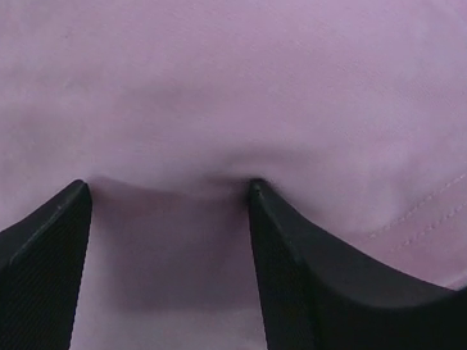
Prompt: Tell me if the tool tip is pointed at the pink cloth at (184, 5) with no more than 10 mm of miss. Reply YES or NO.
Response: NO

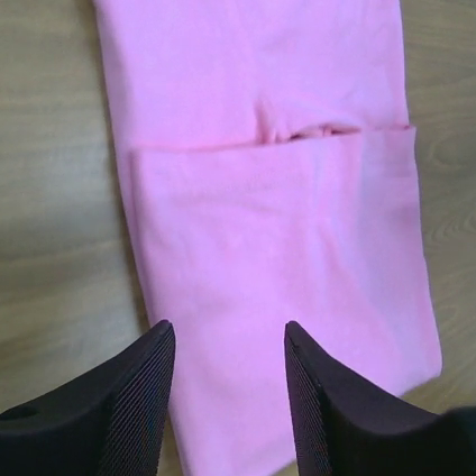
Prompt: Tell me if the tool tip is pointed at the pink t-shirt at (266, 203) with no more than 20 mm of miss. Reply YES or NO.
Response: NO

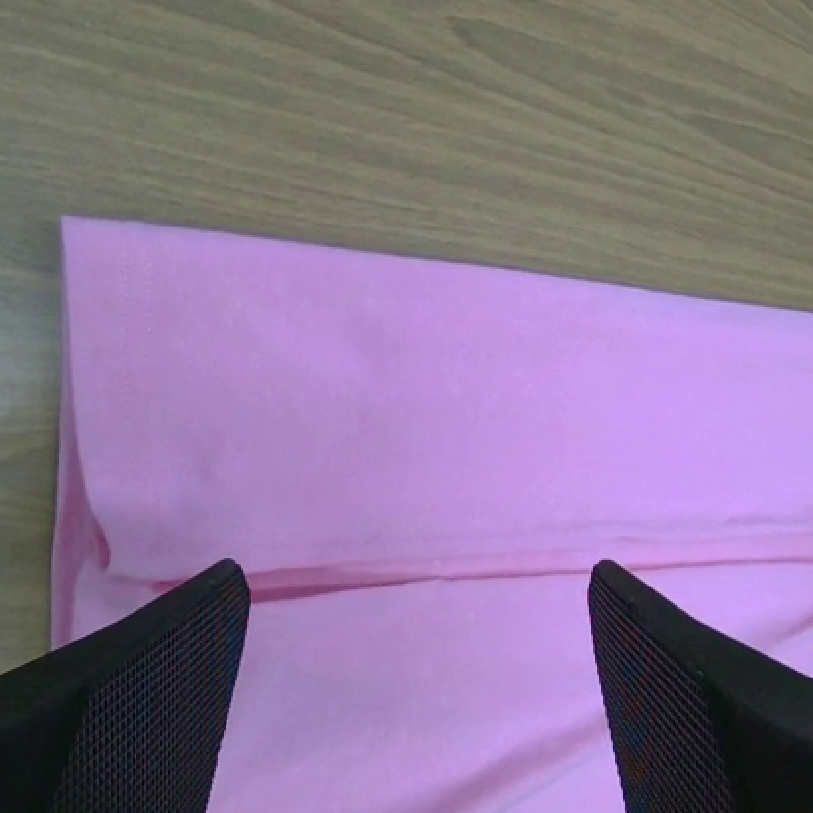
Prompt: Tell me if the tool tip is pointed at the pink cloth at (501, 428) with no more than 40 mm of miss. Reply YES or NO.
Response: NO

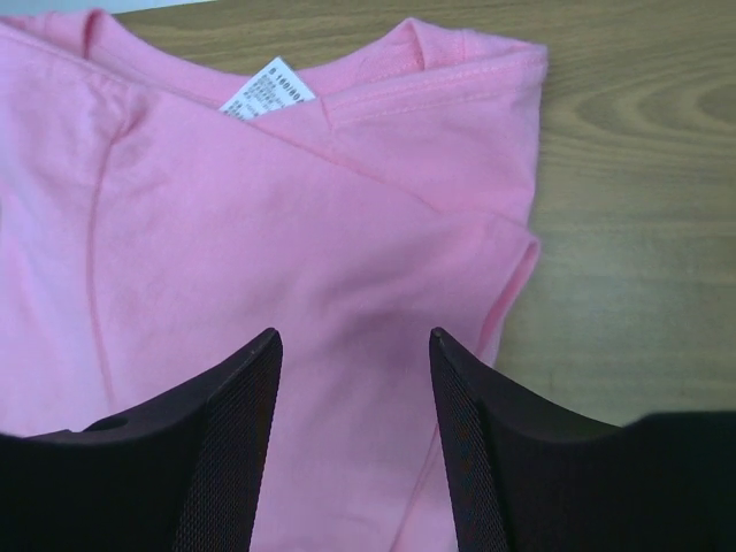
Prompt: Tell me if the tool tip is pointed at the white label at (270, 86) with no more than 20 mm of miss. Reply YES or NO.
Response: NO

